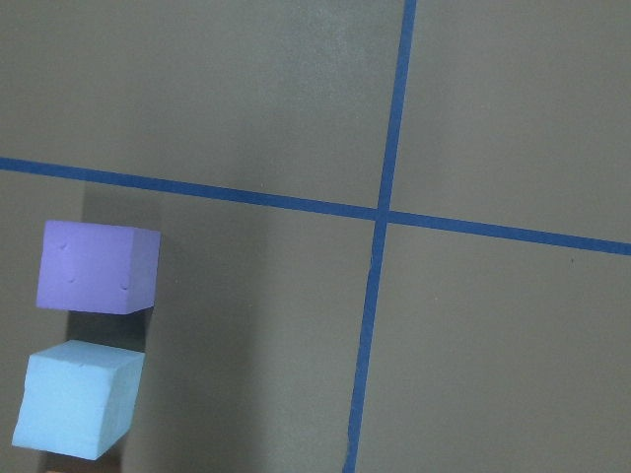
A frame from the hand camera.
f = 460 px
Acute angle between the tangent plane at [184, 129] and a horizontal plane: 0°
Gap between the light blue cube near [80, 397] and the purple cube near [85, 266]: 1.2 inches
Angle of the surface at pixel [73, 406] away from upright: 87°
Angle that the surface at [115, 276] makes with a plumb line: 89°
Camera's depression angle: 87°
